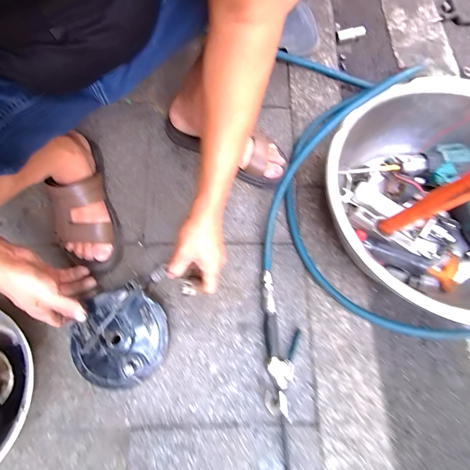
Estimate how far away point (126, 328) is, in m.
0.417
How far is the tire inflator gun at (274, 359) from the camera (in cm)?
49.7
